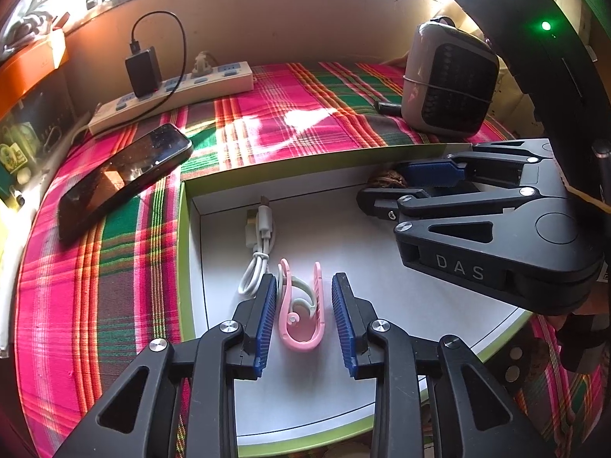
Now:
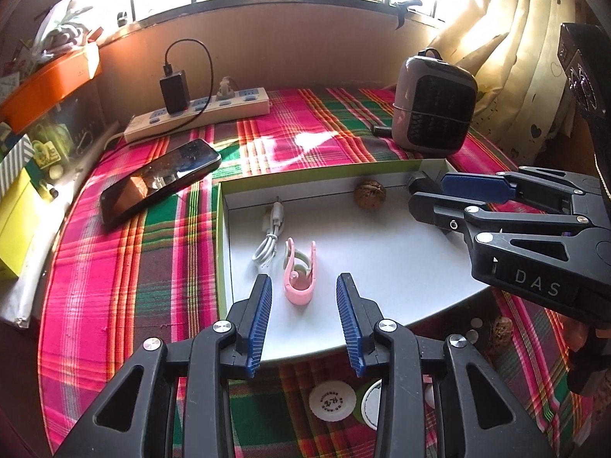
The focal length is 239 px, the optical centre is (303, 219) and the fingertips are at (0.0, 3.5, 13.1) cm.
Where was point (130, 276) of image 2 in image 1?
[89, 308]
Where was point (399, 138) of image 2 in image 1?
[410, 117]
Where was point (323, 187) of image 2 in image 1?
[322, 180]
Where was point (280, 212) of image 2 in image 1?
[269, 219]
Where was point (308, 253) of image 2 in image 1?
[310, 280]
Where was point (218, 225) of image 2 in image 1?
[180, 240]
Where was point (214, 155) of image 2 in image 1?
[184, 143]
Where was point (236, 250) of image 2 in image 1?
[211, 273]
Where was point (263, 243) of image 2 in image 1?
[250, 266]
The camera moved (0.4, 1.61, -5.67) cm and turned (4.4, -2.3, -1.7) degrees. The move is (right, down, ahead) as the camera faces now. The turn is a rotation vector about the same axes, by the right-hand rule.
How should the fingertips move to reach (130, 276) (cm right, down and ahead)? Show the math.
Match in image 1: (89, 308)
Lens distortion: too large to triangulate
Depth by eye ≈ 16.8 cm
Right of the camera ≈ -15.4 cm
Down from the camera ≈ 5.1 cm
From the fingertips = (right, down, depth) - fingertips = (-15.4, 5.1, 16.8) - (0.0, 3.5, 13.1) = (-15.4, 1.6, 3.7) cm
Between the fingers? no
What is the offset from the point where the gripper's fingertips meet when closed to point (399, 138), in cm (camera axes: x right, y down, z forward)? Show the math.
Match in image 1: (410, 117)
Lens distortion: too large to triangulate
Depth by eye ≈ 28.4 cm
Right of the camera ≈ 12.6 cm
Down from the camera ≈ -10.7 cm
From the fingertips = (right, down, depth) - fingertips = (12.6, -10.7, 28.4) - (0.0, 3.5, 13.1) = (12.6, -14.2, 15.3) cm
Between the fingers? no
